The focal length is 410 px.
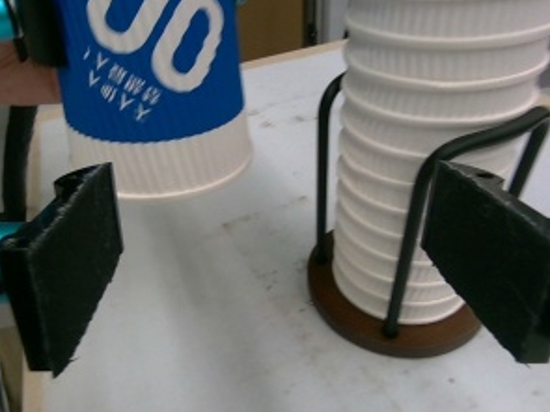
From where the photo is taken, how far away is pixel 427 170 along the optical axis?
0.512 feet

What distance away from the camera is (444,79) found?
0.146 m

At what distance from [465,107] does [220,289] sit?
180 mm

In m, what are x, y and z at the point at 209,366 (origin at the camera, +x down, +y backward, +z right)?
(0.089, -0.222, -0.037)

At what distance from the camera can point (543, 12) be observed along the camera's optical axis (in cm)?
13.7

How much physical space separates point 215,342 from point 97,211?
0.543 feet

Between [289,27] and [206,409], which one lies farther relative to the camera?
[289,27]

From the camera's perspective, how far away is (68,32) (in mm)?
121

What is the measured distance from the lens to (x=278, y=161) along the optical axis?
39.2cm

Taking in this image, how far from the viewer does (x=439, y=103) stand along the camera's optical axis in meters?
0.152

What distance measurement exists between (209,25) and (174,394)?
181mm

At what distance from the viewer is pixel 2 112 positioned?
2189mm

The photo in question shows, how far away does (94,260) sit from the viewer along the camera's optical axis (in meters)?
0.086

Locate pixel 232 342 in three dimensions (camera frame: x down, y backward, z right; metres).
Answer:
(0.079, -0.234, -0.025)

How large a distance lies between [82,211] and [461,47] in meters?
0.127

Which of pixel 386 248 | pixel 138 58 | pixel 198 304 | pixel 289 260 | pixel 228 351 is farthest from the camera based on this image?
pixel 289 260

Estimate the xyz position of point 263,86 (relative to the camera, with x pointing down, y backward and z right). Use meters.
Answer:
(-0.161, -0.548, -0.016)

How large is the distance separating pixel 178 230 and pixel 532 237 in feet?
0.894

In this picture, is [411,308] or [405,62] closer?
[405,62]

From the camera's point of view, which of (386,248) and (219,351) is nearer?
(386,248)

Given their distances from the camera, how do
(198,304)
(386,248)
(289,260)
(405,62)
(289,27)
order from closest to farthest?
(405,62)
(386,248)
(198,304)
(289,260)
(289,27)

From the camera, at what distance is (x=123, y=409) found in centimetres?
20.4

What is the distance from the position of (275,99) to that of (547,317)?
0.466m
